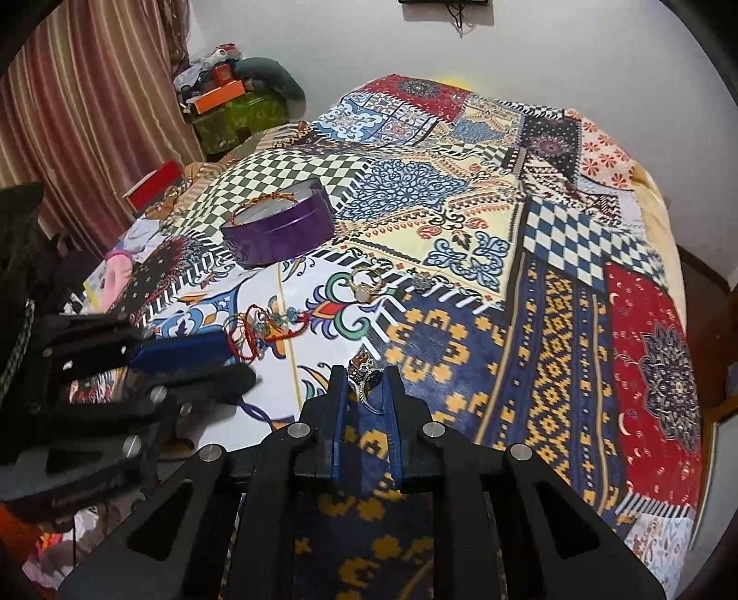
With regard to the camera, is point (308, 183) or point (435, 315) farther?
point (308, 183)

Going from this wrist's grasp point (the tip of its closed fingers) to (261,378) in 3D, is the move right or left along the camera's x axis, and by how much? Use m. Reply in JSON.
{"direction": "left", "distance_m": 0.049}

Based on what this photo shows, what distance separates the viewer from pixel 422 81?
57.1 centimetres

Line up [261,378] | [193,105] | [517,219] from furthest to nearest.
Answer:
[193,105]
[517,219]
[261,378]

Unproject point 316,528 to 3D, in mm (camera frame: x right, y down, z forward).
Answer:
(-14, 74, 73)

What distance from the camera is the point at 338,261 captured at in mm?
180

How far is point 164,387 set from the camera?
9.3cm

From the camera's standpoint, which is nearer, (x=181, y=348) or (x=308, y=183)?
(x=181, y=348)

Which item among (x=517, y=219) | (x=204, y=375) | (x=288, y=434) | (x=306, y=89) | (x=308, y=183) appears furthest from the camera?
(x=306, y=89)

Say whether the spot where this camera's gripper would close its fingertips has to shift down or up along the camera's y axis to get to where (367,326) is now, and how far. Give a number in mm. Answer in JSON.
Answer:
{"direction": "up", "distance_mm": 26}

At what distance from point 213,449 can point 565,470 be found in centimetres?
13.8

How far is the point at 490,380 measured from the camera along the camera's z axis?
0.123m

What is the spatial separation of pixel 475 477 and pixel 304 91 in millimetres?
1888

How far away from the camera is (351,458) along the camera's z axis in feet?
0.322

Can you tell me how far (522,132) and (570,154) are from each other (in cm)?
12.8

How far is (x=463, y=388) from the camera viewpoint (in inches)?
4.75

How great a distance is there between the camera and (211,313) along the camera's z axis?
0.548 feet

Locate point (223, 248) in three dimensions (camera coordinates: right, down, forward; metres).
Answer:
(-0.138, -0.058, 0.263)

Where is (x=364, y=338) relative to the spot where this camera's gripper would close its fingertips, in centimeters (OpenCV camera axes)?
(0.2, -2.0, 1.4)

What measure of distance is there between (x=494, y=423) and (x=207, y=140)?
1.936 m

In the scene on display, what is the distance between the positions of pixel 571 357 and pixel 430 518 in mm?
128

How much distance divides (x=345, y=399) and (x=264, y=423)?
0.136ft

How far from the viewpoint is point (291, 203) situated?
0.783 ft

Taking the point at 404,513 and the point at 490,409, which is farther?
the point at 490,409

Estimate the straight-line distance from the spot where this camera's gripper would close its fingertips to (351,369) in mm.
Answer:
9

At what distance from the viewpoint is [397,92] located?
20.30 inches

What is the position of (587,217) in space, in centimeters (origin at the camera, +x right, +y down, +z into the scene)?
(22.5, -8.6, 20.5)
